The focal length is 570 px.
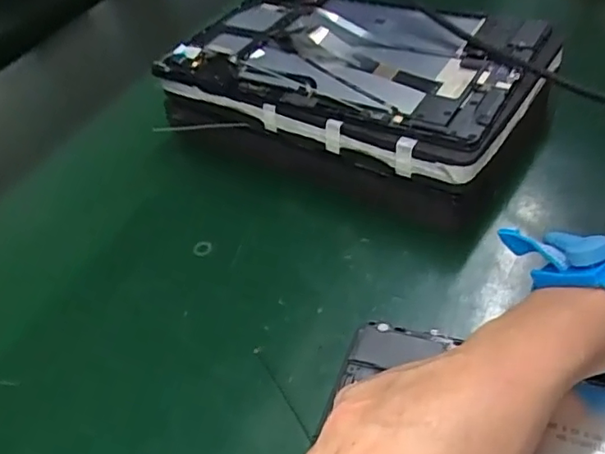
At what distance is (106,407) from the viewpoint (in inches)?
11.33

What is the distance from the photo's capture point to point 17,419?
286 millimetres

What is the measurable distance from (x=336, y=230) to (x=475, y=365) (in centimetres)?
21.9

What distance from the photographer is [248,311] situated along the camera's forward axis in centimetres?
31.7

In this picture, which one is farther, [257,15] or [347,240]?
[257,15]

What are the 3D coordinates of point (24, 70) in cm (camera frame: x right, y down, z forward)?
(-54.7, -30.8, 116.8)

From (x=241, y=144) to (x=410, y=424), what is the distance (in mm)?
277

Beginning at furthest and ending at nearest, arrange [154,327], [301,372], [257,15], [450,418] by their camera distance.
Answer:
[257,15] → [154,327] → [301,372] → [450,418]

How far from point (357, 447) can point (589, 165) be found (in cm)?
27.7

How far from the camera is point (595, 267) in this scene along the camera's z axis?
0.211 m

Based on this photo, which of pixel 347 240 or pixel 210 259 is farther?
pixel 347 240

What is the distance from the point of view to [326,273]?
12.85 inches

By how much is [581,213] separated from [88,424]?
31.2cm

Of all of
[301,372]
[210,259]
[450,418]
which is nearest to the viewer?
[450,418]

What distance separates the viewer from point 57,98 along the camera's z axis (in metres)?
1.227

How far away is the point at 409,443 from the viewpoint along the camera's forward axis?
0.166 m

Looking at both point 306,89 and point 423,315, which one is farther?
point 306,89

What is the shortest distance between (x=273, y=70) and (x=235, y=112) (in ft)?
0.127

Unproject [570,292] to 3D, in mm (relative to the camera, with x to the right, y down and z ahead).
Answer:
(105, 26, 214)

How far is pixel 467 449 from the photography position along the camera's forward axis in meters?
0.167

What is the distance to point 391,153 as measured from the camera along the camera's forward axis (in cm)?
32.5

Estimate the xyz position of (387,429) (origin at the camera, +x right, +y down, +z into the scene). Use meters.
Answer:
(0.026, 0.062, 0.171)

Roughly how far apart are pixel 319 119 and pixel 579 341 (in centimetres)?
20.8
